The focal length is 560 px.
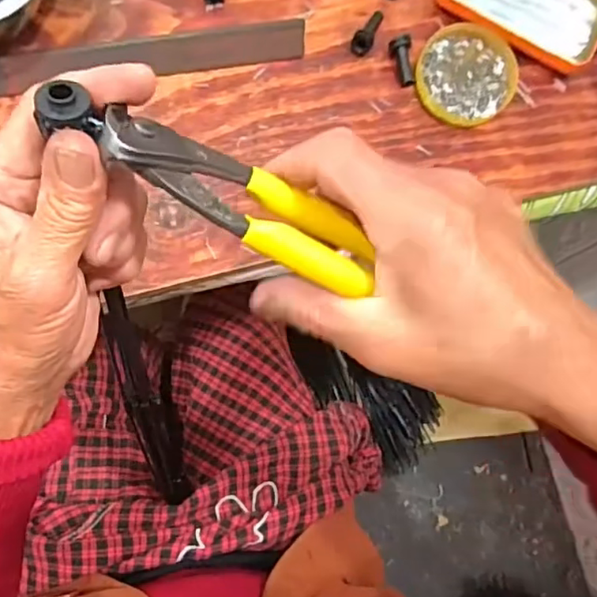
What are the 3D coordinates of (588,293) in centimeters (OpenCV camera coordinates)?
(50.9, 1.2, 113.0)

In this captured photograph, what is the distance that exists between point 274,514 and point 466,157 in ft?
1.164

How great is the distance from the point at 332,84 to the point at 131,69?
0.354 m

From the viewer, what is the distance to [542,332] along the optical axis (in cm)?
21.6

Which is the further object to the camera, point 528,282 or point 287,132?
point 287,132

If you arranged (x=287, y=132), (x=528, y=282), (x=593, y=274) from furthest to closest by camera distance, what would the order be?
(x=593, y=274) > (x=287, y=132) > (x=528, y=282)

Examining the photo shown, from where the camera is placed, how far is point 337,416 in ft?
2.081

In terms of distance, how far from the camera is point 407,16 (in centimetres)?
56.5

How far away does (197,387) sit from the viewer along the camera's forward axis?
0.646m

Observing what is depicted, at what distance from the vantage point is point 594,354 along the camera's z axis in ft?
0.743

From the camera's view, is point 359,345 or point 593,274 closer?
point 359,345

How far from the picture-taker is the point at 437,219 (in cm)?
21.5

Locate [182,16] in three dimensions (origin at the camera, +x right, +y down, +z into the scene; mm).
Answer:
(-103, -227, 516)

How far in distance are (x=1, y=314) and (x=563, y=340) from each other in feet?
0.699

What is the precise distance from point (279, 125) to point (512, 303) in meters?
0.344

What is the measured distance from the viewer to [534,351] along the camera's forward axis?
0.709ft

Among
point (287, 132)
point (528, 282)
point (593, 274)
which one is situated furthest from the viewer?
point (593, 274)

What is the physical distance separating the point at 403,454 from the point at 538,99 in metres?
0.800

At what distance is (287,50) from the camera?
1.720ft

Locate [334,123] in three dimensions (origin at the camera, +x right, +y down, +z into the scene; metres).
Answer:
(0.024, -0.138, 0.522)

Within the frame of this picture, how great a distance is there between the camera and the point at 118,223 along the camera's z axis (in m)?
0.225

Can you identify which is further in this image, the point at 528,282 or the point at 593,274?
the point at 593,274
